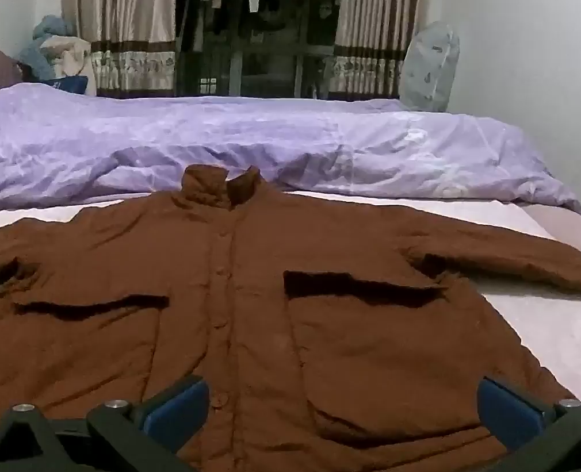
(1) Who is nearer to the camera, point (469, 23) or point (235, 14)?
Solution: point (469, 23)
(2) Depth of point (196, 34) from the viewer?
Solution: 3.19 m
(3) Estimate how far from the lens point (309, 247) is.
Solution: 0.54 m
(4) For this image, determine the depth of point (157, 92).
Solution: 2.46 m
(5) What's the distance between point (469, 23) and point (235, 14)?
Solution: 1.81 m
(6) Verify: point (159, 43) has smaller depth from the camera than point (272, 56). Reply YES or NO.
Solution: YES
